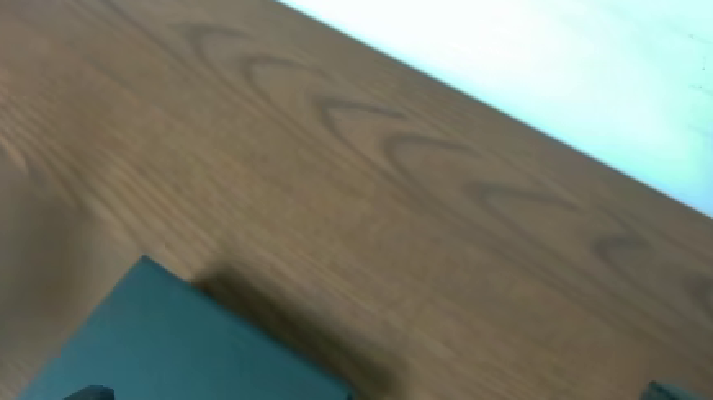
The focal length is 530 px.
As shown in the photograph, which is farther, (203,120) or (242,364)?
(203,120)

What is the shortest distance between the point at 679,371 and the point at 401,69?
42.5 cm

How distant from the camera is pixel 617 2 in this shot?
460mm

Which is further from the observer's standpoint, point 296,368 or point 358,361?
point 358,361

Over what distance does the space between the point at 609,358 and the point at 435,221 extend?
7.98 inches

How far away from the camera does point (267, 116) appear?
60.2 centimetres

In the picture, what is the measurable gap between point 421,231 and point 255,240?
0.16 meters

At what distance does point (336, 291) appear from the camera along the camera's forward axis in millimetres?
498

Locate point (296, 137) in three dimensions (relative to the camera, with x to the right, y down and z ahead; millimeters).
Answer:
(-64, -67, 586)

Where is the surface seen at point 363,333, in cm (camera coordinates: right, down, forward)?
(0.7, 12.2, 47.6)

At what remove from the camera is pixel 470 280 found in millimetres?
501

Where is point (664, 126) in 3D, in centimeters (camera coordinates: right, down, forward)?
(29.8, -7.1, 50.8)

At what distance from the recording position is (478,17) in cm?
55.1

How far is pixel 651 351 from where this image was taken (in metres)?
0.46

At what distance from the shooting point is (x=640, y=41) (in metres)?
0.47

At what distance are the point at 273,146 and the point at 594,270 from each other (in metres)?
0.35

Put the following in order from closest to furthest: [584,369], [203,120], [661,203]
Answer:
[584,369] → [661,203] → [203,120]

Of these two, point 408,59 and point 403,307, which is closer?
point 403,307

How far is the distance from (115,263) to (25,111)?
0.769 ft

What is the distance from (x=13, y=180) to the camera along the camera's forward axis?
0.57m

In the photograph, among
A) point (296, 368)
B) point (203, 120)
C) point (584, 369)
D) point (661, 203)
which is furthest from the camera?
point (203, 120)

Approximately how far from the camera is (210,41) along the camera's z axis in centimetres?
66.1

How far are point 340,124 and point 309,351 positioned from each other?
253 millimetres
